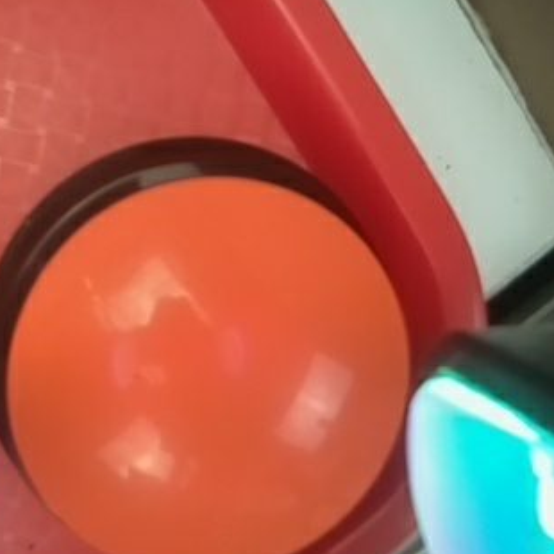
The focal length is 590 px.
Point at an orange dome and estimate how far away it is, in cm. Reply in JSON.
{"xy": [206, 386], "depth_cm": 9.8}
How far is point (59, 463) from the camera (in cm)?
9.5
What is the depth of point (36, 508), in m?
0.129
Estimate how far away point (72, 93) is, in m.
0.127
